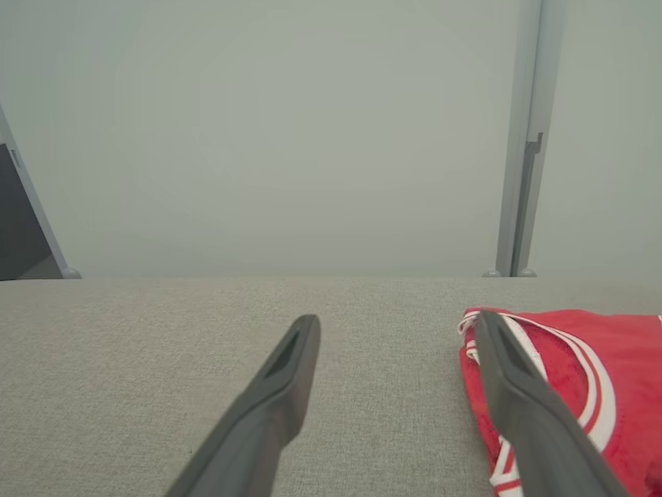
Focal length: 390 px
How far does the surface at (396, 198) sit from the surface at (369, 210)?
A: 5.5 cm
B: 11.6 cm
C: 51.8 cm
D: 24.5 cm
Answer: A
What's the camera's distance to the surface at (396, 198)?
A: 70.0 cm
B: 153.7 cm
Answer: A
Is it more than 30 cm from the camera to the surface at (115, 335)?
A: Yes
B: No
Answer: A
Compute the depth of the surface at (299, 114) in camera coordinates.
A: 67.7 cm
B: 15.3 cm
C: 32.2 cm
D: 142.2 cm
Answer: A
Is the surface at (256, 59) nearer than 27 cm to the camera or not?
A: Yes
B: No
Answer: B
